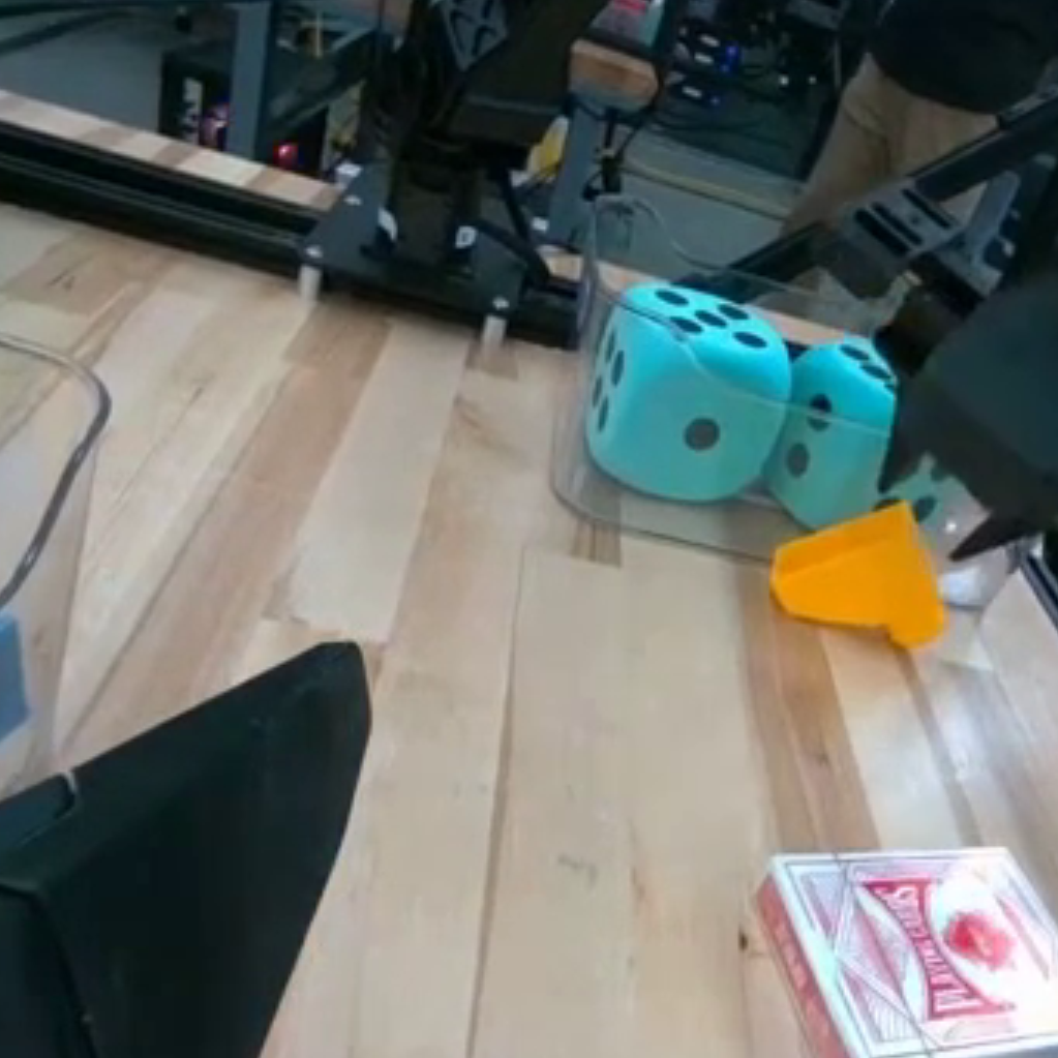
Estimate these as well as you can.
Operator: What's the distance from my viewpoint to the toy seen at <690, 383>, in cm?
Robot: 45.3 cm
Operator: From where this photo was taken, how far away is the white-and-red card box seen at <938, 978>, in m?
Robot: 0.280 m
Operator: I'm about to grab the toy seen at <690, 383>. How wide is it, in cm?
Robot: 9.5 cm
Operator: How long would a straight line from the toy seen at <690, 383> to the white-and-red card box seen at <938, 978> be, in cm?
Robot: 26.5 cm
